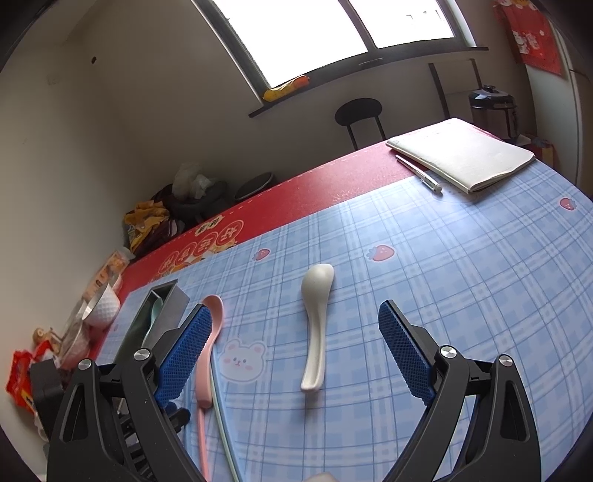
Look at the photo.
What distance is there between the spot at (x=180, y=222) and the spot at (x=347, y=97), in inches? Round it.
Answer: 41 in
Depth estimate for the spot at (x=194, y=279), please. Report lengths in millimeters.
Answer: 397 mm
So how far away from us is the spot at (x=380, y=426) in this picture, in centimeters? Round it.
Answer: 11 cm
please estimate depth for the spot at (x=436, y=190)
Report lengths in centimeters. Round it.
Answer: 25 cm
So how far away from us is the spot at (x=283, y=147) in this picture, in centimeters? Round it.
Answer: 115 cm
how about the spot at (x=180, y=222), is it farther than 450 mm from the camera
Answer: yes
